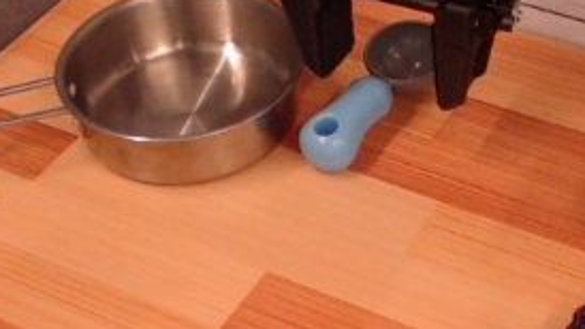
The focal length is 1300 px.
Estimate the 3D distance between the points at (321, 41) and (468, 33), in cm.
7.0
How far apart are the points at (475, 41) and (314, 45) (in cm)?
7.0
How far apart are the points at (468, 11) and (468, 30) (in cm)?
0.8
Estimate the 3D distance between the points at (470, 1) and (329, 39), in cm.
7.5
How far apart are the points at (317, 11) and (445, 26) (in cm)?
5.7
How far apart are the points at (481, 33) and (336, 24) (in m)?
0.07
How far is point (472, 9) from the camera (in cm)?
45.3
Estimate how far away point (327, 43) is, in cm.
50.6
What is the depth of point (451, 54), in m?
0.47
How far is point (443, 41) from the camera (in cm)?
46.7
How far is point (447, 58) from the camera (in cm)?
47.2
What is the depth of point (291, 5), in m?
0.49
